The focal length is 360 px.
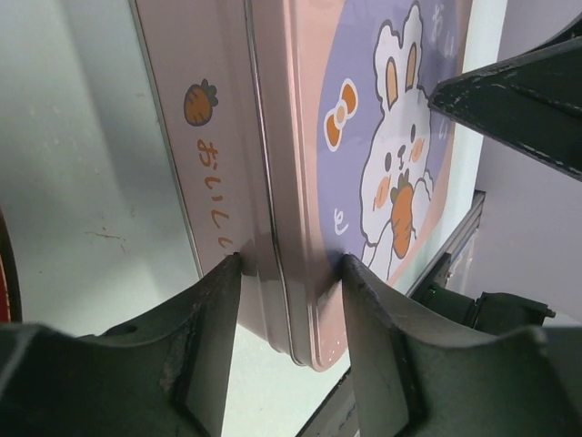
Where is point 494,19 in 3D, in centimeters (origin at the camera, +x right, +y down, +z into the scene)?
(26.2, -26.4, 46.0)

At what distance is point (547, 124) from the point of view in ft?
0.52

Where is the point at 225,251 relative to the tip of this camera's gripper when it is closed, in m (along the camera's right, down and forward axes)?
(-0.027, -0.005, 0.002)

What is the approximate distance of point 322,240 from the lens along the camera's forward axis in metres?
0.13

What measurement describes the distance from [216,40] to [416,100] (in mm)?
112

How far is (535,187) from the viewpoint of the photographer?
2.113ft

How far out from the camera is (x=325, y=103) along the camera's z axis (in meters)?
0.11

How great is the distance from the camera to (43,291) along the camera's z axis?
12.3 cm

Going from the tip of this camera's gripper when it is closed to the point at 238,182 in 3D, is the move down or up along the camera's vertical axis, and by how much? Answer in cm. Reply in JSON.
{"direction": "up", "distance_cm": 3.1}

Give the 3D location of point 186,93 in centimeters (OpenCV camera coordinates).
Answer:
(-3.7, -4.4, 12.2)

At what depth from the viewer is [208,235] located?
154mm

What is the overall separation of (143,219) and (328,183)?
0.08 metres

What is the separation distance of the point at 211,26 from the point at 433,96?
11.9 centimetres

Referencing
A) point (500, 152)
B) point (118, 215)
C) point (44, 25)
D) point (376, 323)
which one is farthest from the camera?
point (500, 152)

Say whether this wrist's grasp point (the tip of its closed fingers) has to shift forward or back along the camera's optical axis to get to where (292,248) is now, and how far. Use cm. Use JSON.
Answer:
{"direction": "back", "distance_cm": 2.4}

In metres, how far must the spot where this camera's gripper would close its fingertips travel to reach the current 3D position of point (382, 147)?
0.06

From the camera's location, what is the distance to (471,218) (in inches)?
26.30

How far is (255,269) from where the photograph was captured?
14.1cm

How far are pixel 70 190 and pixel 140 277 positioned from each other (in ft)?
0.15

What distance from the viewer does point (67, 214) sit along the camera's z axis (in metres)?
0.12

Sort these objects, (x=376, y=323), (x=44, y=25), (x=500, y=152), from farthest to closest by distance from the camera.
1. (x=500, y=152)
2. (x=44, y=25)
3. (x=376, y=323)

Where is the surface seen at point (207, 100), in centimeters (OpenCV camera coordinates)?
(-2.9, -4.0, 11.7)

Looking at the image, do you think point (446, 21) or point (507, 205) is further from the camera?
point (507, 205)

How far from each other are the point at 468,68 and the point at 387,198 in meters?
0.35

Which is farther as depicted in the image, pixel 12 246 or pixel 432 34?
pixel 432 34

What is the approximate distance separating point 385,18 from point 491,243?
0.73 meters

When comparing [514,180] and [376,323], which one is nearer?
[376,323]
